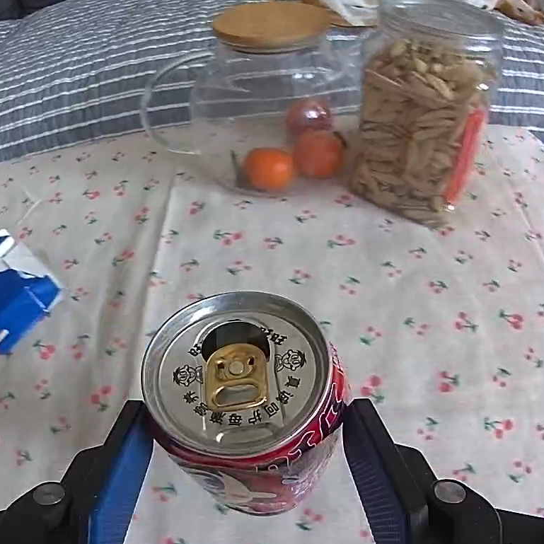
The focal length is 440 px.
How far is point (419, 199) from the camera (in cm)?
29.1
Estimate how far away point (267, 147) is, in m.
0.31
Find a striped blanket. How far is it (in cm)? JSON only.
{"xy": [60, 77], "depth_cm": 41.6}
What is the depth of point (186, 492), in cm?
20.9
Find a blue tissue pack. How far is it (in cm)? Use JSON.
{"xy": [5, 288], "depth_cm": 28.2}
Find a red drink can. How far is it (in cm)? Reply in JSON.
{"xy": [245, 387], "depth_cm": 10.2}
